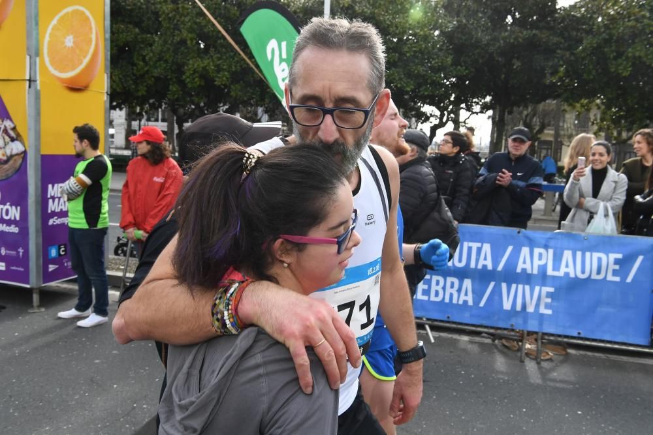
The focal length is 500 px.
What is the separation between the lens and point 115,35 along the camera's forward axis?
17016 mm

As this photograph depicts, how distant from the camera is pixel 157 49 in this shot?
16875 mm

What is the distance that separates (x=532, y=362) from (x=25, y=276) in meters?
4.98

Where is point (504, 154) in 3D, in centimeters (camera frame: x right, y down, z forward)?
(214, -75, 596)

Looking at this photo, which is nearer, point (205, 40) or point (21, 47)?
point (21, 47)

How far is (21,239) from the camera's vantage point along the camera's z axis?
509 centimetres

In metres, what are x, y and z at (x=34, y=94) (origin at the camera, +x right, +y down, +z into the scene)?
(-2.87, -1.22, 4.88)

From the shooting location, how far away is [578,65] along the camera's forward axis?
52.3ft

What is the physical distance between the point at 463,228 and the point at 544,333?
1.24m

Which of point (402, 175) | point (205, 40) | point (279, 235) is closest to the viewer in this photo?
point (279, 235)

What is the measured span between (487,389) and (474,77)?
655 inches

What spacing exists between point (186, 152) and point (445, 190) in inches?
152

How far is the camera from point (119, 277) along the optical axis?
595 cm

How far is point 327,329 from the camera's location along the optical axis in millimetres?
1011

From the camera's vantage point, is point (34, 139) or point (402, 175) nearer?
point (402, 175)

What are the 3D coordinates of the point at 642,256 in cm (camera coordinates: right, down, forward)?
(266, 33, 416)

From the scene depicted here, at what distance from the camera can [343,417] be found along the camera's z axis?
163 centimetres

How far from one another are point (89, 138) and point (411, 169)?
315 centimetres

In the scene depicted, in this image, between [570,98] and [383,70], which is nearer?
[383,70]

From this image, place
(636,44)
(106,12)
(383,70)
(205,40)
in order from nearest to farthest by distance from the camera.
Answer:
(383,70)
(106,12)
(636,44)
(205,40)

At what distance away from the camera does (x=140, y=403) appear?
11.1 ft

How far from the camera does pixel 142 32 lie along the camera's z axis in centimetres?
1767

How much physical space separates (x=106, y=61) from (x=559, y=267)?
5.25 m
